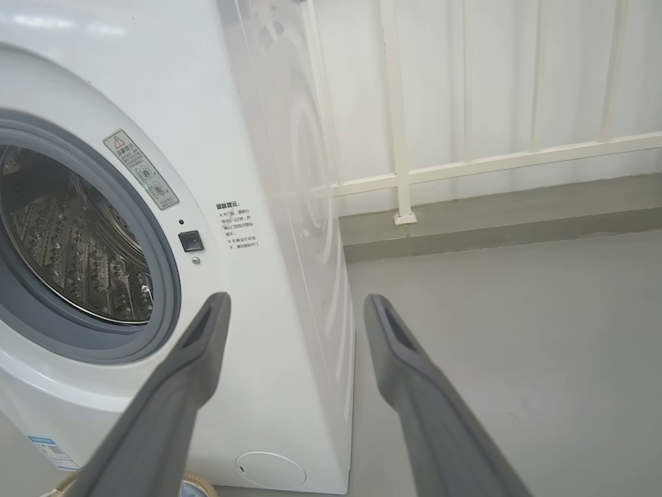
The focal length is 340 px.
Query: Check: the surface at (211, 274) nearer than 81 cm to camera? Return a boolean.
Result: True
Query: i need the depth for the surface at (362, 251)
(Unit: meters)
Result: 1.110 m
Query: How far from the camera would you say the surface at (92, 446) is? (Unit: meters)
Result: 0.510 m
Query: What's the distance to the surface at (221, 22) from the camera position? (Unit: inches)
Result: 8.9 in
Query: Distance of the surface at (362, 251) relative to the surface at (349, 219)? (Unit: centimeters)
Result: 17.0 cm
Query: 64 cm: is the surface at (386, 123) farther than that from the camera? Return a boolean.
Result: True
